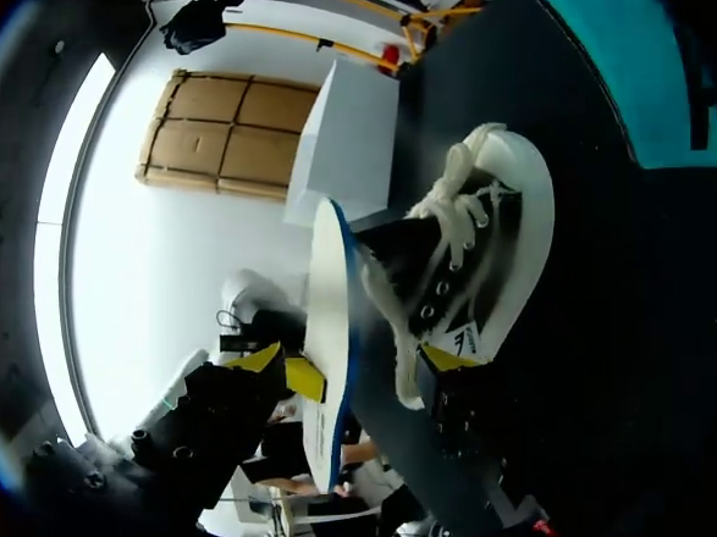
| nearest pick (the point at (325, 108), the point at (164, 353)) | point at (325, 108) |
| point-to-point distance the point at (283, 275)–the point at (325, 108) (centimeters) | 126 |
| real distance the point at (309, 104) to the point at (198, 173) (centimeters) | 81 |
